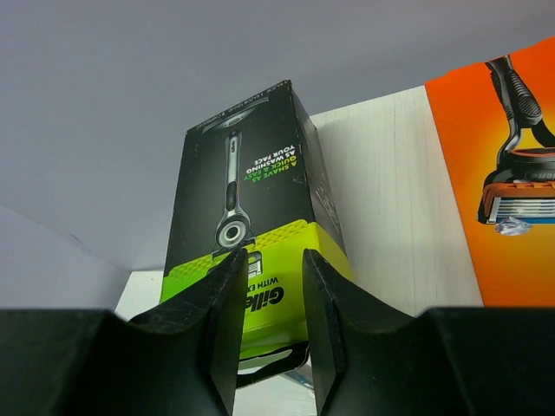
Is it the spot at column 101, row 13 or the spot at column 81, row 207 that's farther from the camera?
the spot at column 81, row 207
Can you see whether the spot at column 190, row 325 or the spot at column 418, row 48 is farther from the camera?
the spot at column 418, row 48
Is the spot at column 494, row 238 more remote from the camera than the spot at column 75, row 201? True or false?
false
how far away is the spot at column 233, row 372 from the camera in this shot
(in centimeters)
10.7 cm
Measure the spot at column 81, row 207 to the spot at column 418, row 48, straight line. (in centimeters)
60.5 cm
